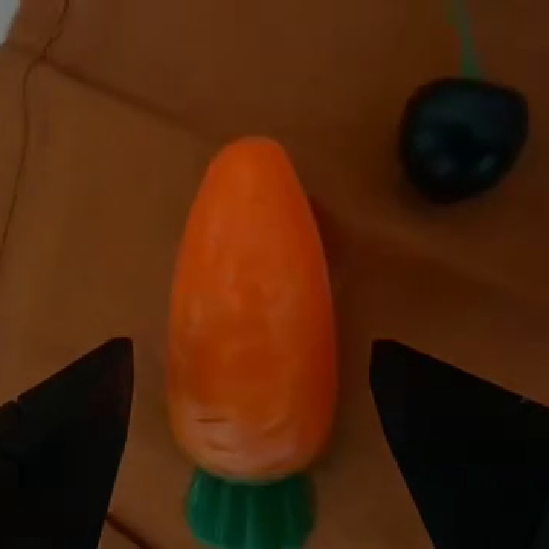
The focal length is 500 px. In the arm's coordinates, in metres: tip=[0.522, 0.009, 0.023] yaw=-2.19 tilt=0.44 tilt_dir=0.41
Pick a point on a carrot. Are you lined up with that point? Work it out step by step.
Carrot: pixel (253, 366)
Where the gripper would land: (259, 364)
Gap right in the image ~ 0.002 m
Gap up in the image ~ 0.004 m
Image right, in the arm's axes = (cos(yaw), sin(yaw)) = (cos(-2.19), sin(-2.19)) = (-0.580, -0.814)
Image up, in the arm's axes = (-sin(yaw), cos(yaw)) = (0.814, -0.580)
Move = gap right * image right + gap up * image up = 0.002 * (-0.580, -0.814) + 0.004 * (0.814, -0.580) = (0.002, -0.004) m
Target = tip + move = (0.522, 0.009) + (0.002, -0.004) = (0.524, 0.005) m
Distance to move = sqrt(0.002**2 + (-0.004)**2) = 0.004 m
Lined up (within 0.02 m)? 0.004 < 0.02, so yes
